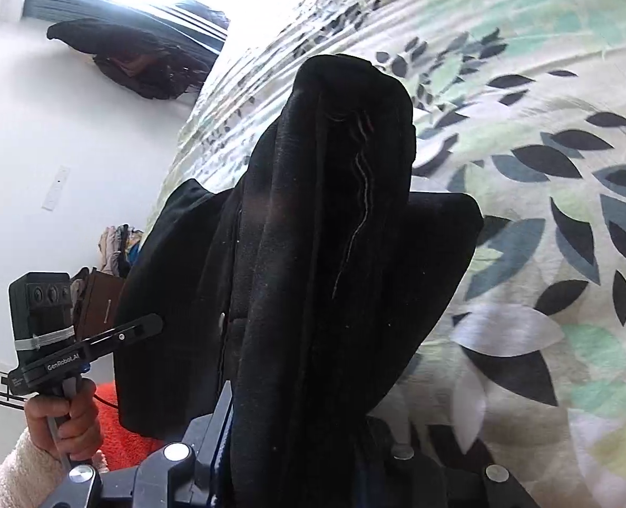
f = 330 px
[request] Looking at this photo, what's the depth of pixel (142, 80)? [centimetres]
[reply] 203
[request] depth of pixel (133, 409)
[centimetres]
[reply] 23
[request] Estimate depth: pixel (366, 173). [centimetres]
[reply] 9
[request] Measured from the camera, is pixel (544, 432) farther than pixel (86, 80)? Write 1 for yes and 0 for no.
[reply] 0
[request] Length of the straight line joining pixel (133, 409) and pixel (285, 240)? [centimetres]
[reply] 26
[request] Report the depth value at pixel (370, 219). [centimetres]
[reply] 9
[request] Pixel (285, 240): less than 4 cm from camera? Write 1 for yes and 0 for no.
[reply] 0
